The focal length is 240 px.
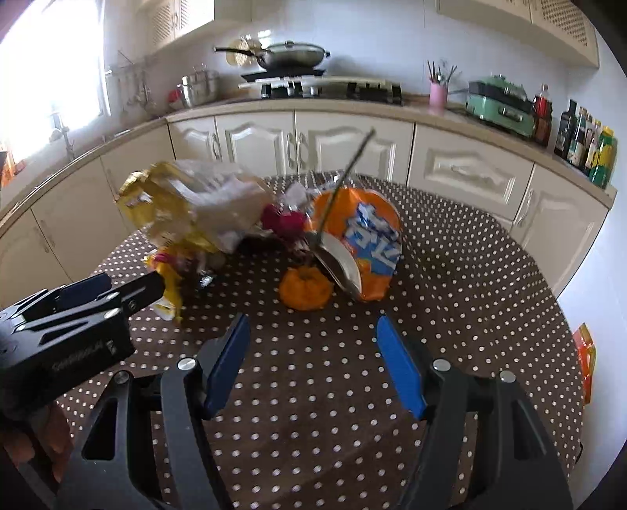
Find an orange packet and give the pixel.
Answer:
(584,353)

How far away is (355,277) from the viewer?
16.3cm

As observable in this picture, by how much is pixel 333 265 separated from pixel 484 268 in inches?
6.48

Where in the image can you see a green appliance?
[502, 106]

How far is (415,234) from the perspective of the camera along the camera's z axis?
24.5 centimetres

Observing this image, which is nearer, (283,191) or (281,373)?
(281,373)

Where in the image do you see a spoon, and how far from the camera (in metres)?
(342,263), 0.163 metres

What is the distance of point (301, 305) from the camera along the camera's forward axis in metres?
0.179

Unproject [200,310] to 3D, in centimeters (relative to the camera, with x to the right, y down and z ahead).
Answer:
(-9.2, 4.4, 18.0)

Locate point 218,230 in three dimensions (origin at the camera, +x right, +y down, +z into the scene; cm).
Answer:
(-7.3, -2.0, 17.6)

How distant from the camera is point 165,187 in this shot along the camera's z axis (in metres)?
0.143

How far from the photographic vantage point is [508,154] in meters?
0.493

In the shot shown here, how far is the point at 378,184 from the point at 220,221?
245 mm

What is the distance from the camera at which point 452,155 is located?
0.598 meters

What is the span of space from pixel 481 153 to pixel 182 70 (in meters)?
2.089

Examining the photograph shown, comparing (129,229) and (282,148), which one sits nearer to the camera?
(282,148)

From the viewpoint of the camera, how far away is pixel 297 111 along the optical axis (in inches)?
28.74

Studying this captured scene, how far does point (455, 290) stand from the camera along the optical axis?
0.184m

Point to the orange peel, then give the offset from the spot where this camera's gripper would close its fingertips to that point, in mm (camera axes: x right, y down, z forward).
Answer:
[306, 290], offset (-6, -11, 52)

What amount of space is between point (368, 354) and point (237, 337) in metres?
0.094

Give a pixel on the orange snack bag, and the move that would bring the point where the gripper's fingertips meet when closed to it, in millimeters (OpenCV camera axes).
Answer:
(365,243), offset (39, -46, 52)

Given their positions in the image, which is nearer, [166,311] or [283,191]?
[166,311]
